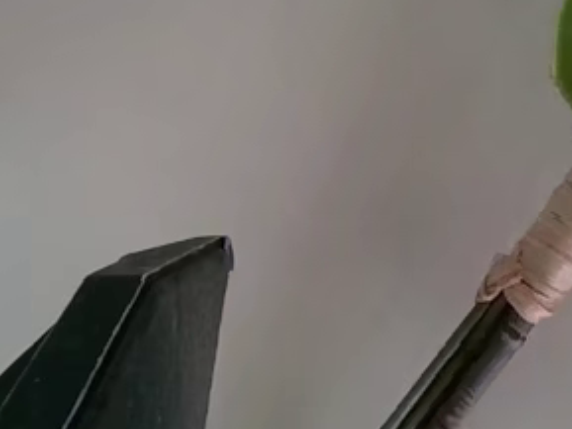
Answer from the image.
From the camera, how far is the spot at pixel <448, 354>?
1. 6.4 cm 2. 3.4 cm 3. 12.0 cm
3
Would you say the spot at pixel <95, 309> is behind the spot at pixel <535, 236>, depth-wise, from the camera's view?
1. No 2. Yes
1
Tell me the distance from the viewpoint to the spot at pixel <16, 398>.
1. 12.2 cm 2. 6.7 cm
2
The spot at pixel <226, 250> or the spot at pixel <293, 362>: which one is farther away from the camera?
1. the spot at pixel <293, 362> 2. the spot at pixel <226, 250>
1
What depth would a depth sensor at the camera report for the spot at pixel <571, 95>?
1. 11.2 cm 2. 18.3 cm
1
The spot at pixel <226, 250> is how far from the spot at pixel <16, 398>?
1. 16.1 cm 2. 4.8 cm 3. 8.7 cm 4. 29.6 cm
2
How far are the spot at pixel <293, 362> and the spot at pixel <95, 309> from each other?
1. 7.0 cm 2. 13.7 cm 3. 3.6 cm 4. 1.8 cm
1
